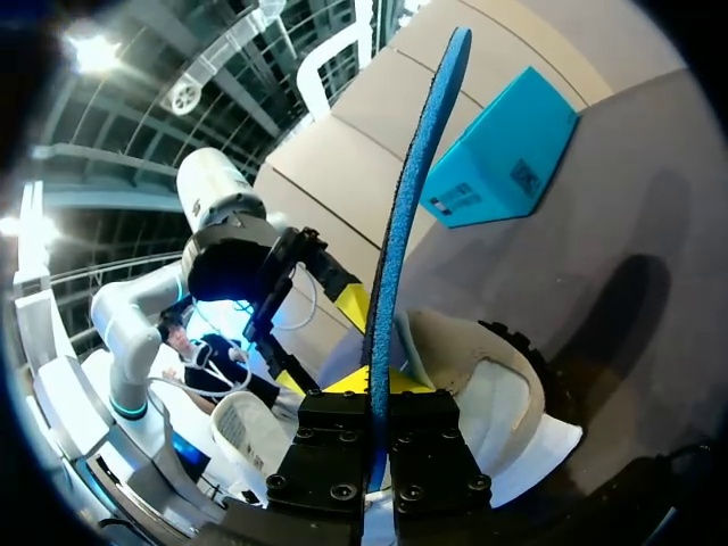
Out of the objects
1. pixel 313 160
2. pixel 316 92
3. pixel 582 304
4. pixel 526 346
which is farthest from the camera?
pixel 316 92

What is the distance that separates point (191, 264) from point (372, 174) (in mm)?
1689

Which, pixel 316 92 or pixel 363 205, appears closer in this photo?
pixel 363 205

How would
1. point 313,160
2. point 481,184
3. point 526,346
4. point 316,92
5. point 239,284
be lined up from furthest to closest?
point 316,92
point 313,160
point 481,184
point 239,284
point 526,346

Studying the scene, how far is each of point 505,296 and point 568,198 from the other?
0.154m

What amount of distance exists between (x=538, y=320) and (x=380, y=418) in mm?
170

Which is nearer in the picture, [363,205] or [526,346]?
[526,346]

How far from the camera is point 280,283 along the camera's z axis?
203 mm

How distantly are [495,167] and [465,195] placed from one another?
0.374 ft

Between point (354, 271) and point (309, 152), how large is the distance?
0.944m

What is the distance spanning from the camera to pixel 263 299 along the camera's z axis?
8.17 inches

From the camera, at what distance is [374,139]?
1.693 metres

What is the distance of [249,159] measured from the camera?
500.2cm

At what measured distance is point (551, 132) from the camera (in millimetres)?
266

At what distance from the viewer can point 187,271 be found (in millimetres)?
146

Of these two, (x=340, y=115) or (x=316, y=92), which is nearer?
(x=340, y=115)

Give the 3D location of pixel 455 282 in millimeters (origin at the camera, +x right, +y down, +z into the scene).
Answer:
(123, 4, 377)

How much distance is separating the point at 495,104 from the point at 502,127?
43 millimetres

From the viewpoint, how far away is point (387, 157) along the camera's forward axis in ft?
5.597

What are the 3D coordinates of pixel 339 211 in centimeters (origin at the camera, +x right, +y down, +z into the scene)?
(-27.2, -46.4, 155.2)

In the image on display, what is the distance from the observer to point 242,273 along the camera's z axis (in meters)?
0.187

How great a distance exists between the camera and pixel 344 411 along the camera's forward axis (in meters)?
0.065

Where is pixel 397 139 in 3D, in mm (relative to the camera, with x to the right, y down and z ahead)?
(138, -1110, 1658)
